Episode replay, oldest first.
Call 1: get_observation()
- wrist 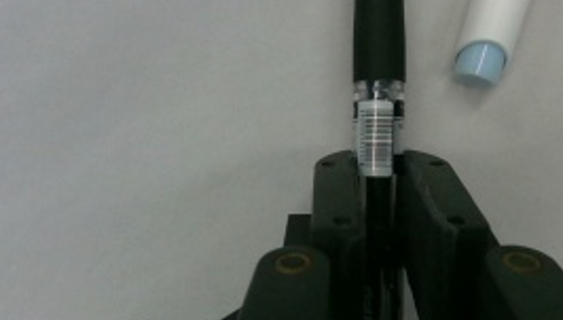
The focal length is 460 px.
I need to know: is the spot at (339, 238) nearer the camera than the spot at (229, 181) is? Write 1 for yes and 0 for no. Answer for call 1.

1

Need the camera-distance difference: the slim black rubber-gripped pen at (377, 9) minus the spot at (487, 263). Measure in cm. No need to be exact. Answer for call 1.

about 2 cm

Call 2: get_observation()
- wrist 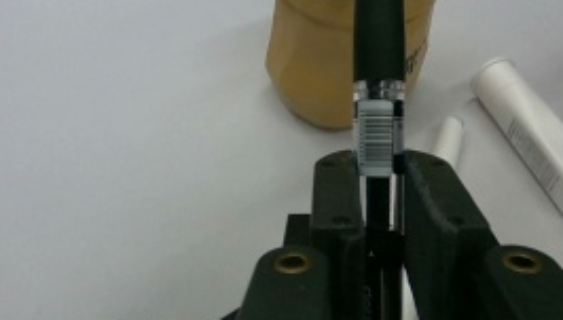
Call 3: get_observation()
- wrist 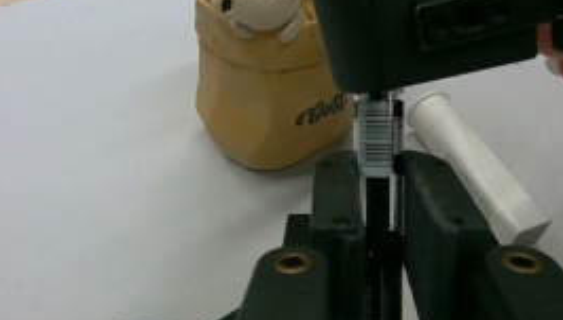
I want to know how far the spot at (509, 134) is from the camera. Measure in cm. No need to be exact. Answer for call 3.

about 25 cm

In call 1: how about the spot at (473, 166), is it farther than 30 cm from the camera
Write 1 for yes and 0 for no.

0

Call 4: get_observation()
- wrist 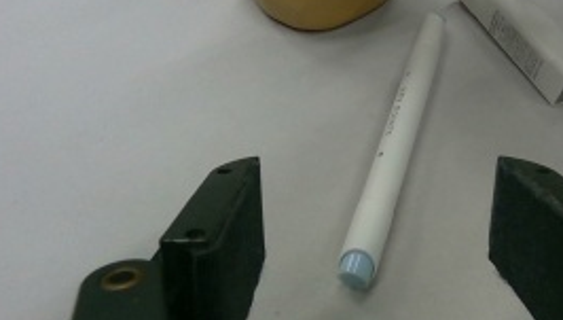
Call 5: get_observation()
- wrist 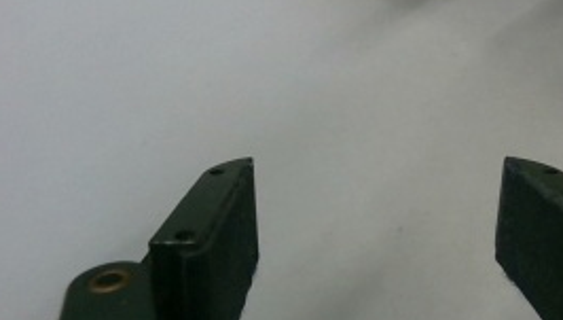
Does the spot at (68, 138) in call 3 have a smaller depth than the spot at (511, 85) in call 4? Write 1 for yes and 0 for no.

0

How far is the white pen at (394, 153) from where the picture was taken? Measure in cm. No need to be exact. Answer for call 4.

about 17 cm

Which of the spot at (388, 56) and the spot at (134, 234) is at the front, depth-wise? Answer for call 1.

the spot at (388, 56)

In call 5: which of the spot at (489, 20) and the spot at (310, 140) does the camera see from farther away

the spot at (489, 20)

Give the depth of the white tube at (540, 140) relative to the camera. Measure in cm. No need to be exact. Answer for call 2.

about 20 cm

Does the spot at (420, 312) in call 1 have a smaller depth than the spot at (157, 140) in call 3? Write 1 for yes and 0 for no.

1

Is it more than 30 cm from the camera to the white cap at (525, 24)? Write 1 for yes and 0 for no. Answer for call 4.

0

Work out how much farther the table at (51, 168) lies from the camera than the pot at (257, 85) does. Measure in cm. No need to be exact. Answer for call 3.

about 4 cm

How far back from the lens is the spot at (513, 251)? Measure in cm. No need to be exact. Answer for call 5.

about 9 cm

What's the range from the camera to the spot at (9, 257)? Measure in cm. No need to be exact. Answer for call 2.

about 19 cm

